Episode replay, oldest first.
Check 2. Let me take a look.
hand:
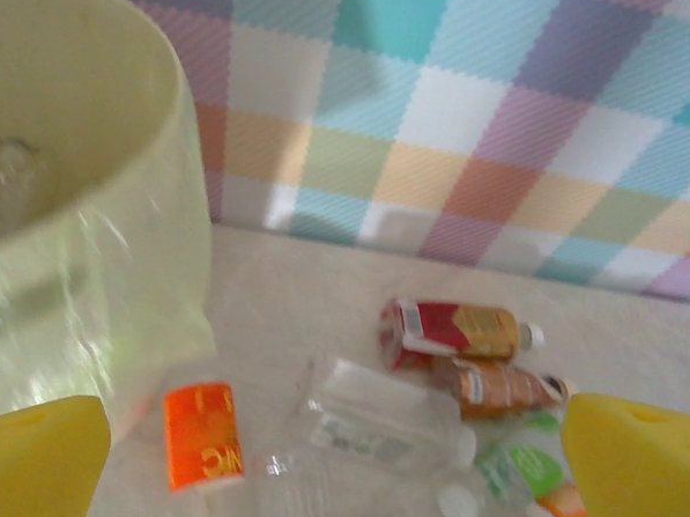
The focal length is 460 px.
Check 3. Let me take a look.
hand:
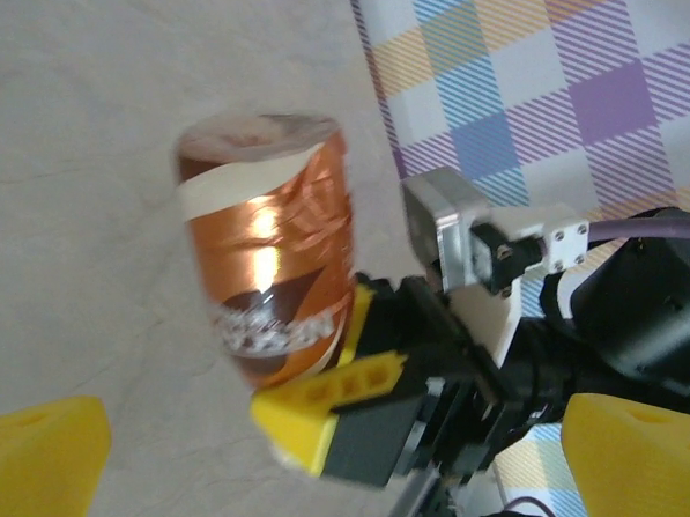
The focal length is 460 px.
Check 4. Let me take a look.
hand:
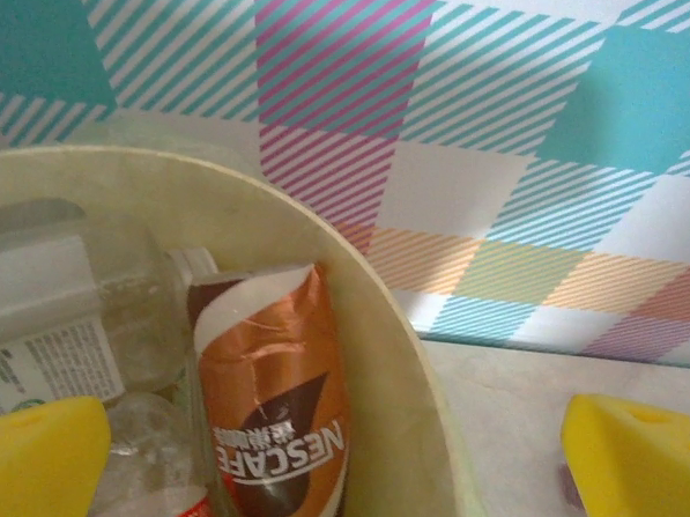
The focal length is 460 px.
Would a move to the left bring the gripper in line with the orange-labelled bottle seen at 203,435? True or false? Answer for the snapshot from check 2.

true

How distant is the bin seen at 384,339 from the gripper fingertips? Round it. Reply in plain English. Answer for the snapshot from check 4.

roughly 3 inches

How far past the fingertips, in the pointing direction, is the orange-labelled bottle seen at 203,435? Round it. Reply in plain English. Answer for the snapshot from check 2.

Looks like 7 inches.

